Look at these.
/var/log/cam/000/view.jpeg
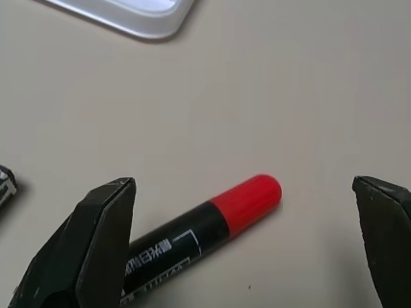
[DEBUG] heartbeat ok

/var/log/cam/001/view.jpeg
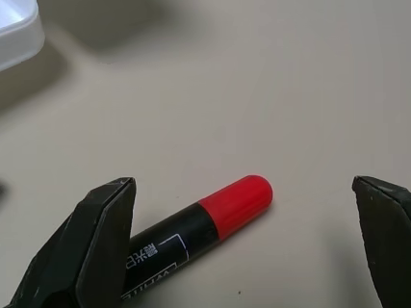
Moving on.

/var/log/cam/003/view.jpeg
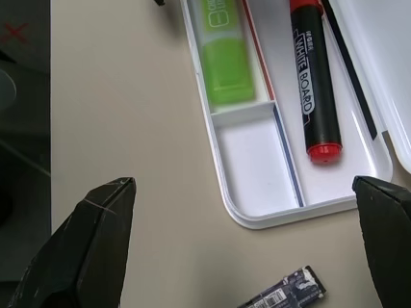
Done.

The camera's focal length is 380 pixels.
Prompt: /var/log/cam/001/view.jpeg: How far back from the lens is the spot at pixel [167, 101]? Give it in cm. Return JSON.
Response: {"value_cm": 18.4}

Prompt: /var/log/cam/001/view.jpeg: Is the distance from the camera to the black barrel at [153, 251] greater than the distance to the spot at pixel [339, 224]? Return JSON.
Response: {"value": false}

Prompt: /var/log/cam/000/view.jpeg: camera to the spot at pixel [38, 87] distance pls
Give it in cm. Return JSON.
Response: {"value_cm": 18.0}

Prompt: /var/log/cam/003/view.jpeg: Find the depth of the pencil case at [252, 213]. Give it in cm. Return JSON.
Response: {"value_cm": 20.1}

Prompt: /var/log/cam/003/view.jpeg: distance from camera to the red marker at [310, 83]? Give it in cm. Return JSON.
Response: {"value_cm": 20.5}

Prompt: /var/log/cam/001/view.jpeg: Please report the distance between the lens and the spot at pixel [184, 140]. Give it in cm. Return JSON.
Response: {"value_cm": 17.5}

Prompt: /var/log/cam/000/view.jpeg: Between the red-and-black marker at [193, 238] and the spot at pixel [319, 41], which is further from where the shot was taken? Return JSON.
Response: {"value": "spot at pixel [319, 41]"}

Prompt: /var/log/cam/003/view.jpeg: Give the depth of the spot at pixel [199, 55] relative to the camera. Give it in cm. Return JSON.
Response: {"value_cm": 23.3}

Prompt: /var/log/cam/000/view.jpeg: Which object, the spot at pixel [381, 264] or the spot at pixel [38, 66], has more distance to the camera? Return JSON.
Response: {"value": "spot at pixel [38, 66]"}

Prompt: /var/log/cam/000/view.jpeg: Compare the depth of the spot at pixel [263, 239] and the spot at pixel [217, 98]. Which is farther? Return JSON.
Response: {"value": "spot at pixel [217, 98]"}

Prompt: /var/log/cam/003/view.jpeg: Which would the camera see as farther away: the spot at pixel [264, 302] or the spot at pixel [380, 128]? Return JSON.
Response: {"value": "spot at pixel [380, 128]"}

